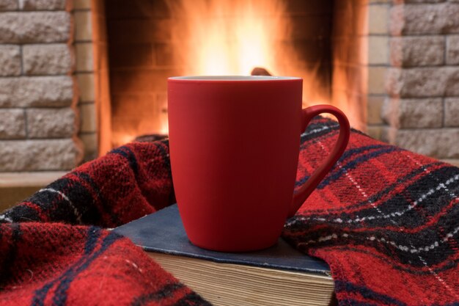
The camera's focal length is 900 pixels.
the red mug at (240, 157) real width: 10.6cm
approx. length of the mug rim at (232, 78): 8.5cm
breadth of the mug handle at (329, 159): 2.9cm
